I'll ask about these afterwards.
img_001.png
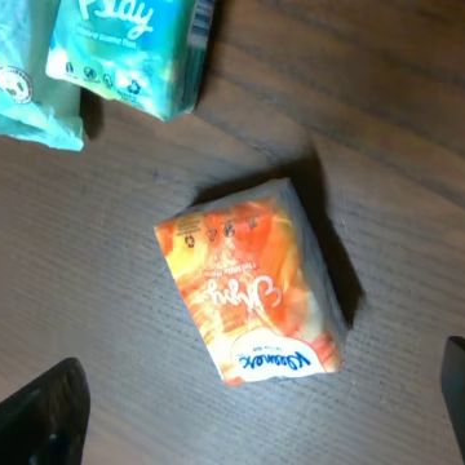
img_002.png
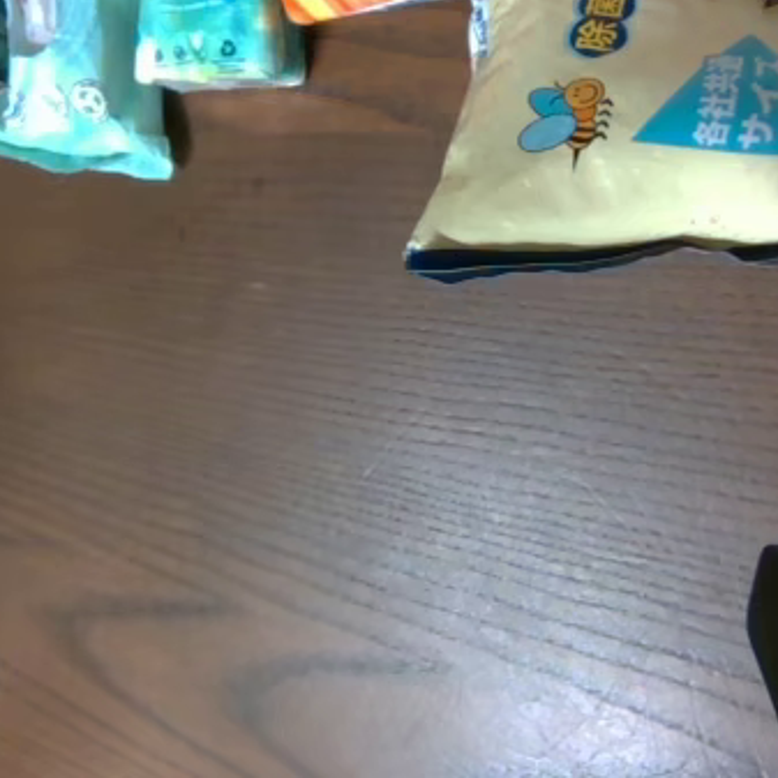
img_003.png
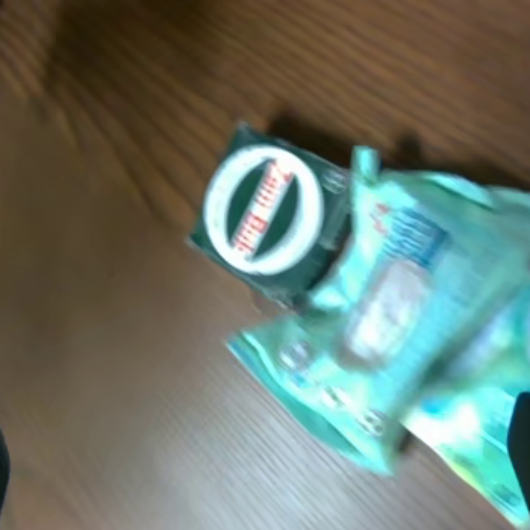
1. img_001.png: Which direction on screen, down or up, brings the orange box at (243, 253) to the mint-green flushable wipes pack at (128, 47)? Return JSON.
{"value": "up"}
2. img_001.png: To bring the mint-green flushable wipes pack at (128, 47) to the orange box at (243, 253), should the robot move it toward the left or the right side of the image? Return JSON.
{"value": "right"}
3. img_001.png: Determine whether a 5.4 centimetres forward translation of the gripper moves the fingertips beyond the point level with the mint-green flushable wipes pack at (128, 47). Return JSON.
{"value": false}
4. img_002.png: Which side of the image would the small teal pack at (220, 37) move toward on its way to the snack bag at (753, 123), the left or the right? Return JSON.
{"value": "right"}
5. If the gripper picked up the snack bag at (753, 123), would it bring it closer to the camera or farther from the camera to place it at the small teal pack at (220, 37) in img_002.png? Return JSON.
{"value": "farther"}
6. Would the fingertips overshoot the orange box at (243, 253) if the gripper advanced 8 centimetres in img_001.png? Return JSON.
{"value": true}
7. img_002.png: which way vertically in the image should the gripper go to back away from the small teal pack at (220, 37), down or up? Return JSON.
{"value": "down"}
